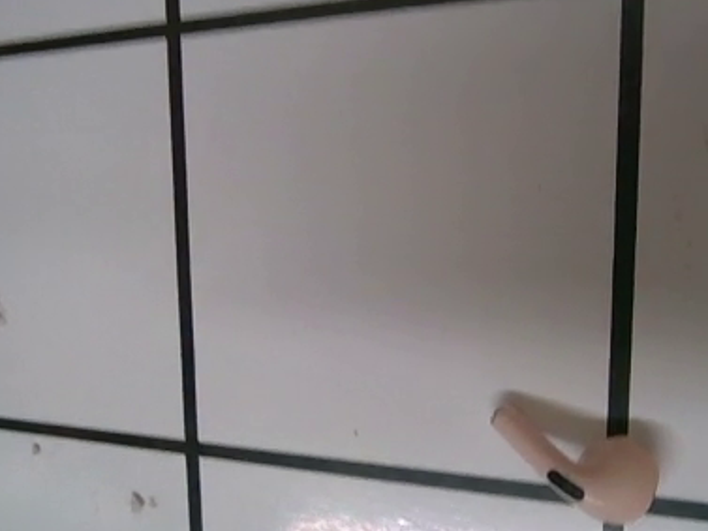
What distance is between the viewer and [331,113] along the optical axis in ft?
0.53

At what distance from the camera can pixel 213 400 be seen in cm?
17.8

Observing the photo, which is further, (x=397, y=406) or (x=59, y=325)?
(x=59, y=325)

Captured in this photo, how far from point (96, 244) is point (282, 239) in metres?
0.05

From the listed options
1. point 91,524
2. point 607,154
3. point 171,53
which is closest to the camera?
point 607,154

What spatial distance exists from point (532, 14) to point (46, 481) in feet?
0.56

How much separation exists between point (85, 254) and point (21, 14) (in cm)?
6.2

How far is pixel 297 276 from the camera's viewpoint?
0.17 meters

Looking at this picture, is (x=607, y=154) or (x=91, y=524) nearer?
(x=607, y=154)

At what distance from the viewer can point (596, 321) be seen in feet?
0.47

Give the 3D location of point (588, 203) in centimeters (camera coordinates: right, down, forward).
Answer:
(4.5, -1.2, 14.3)

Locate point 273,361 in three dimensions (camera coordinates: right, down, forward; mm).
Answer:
(-19, 22, 171)

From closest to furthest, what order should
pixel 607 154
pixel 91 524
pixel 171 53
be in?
pixel 607 154 < pixel 171 53 < pixel 91 524

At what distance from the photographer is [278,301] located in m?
0.17

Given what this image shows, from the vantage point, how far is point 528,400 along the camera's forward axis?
15.0 centimetres

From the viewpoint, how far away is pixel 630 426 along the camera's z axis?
0.14 metres

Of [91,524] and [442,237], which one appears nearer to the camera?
[442,237]

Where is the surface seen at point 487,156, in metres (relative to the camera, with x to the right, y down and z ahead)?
(0.027, -0.021, 0.150)

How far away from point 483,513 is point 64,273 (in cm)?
12.1

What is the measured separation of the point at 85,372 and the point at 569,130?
133 millimetres

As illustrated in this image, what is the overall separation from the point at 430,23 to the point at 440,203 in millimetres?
36

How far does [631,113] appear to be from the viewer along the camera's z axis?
5.47 inches

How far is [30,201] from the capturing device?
195mm
